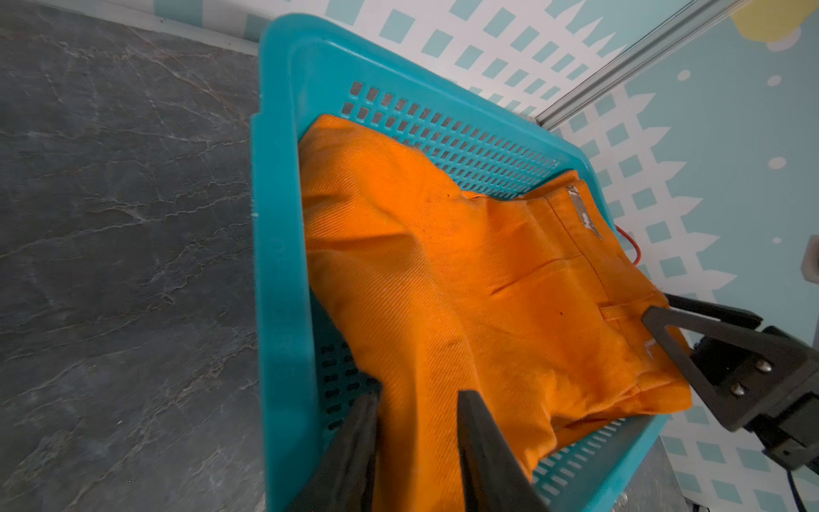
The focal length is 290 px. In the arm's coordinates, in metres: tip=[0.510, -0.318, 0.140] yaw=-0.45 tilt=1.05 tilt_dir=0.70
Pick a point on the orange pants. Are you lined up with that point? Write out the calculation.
Orange pants: pixel (466, 266)
Going straight down, the gripper lands at: (403, 410)
Error right in the picture ≈ 0.121 m
Error up in the picture ≈ 0.105 m
Picture right, in the arm's axes = (cos(yaw), sin(yaw)) = (cos(-0.45), sin(-0.45)) = (0.900, -0.435)
Picture up, in the arm's axes = (-sin(yaw), cos(yaw)) = (0.435, 0.900)
Move = error right · picture right + error up · picture up = 0.121 · (0.900, -0.435) + 0.105 · (0.435, 0.900) = (0.155, 0.042) m
Target = tip + move = (0.510, -0.318) + (0.155, 0.042) = (0.665, -0.276) m
Length of the move = √(0.155² + 0.042²) = 0.161 m
Lined up (within 0.02 m)? 0.161 ≥ 0.02, so no
